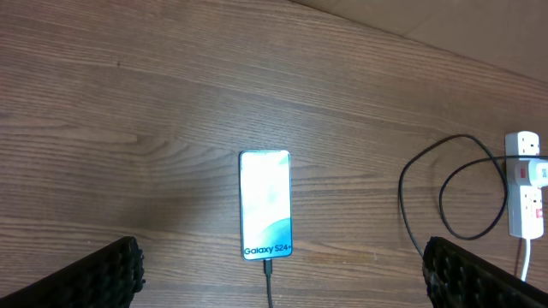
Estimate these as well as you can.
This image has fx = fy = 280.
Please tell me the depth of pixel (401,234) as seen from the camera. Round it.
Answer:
48 centimetres.
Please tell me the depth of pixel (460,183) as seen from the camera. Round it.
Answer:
52 centimetres.
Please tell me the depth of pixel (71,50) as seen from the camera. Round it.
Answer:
36 centimetres.
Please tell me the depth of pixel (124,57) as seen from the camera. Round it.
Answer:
38 centimetres.
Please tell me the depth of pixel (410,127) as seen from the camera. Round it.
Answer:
50 centimetres.
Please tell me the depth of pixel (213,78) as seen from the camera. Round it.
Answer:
41 centimetres.
